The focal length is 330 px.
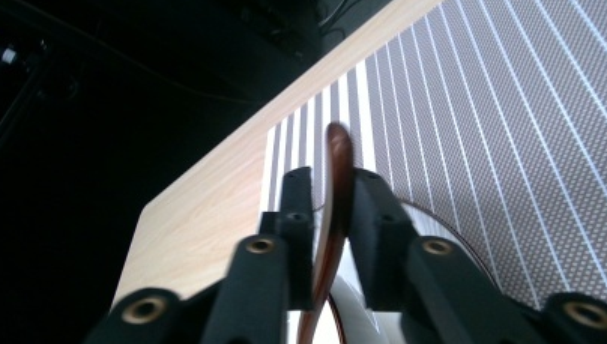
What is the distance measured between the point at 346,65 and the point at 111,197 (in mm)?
1273

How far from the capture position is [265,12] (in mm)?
1606

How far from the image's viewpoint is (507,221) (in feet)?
0.545

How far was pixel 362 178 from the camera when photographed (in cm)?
9.6

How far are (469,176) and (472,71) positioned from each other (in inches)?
2.94

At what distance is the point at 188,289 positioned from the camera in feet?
1.346

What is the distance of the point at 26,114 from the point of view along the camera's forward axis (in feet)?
3.790

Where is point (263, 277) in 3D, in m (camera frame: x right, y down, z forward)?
(-0.007, 0.020, 0.061)

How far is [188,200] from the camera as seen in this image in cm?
53.1

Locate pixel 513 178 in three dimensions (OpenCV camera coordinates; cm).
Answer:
(10.9, 0.3, 17.2)

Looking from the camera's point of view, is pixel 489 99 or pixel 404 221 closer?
pixel 404 221

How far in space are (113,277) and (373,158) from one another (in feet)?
4.202

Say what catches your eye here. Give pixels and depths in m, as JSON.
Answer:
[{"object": "handle", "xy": [338, 178], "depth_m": 0.093}]

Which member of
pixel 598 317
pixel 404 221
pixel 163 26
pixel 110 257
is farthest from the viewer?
pixel 163 26

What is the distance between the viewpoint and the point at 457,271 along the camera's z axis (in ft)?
0.205

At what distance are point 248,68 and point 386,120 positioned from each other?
54.90 inches

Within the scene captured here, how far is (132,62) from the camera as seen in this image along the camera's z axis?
134.4 centimetres

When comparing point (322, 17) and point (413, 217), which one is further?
point (322, 17)
